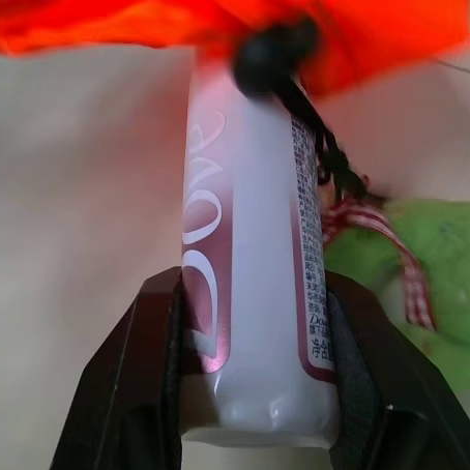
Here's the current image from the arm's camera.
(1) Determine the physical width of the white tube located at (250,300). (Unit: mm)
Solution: 29 millimeters
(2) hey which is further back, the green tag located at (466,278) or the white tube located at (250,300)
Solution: the green tag
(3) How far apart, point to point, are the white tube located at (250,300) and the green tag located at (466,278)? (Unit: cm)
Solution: 7.9 centimeters
